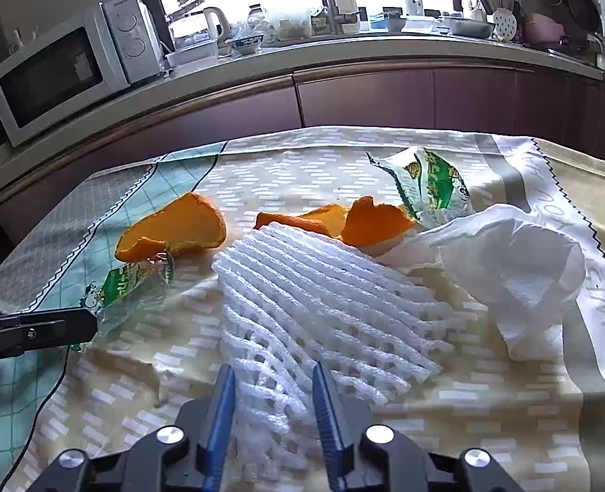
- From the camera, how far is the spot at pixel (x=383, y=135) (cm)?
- 32.4 cm from the camera.
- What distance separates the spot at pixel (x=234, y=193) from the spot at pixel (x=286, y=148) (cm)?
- I'd say 8.5 cm.
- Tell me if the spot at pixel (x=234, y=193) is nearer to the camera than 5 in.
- no
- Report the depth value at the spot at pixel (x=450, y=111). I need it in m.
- The spot at pixel (x=450, y=111) sits about 0.740 m away.
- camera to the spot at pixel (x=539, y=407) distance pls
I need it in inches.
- It's about 4.0 in away.
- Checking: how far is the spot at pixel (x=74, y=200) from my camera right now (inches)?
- I'd estimate 14.3 in.
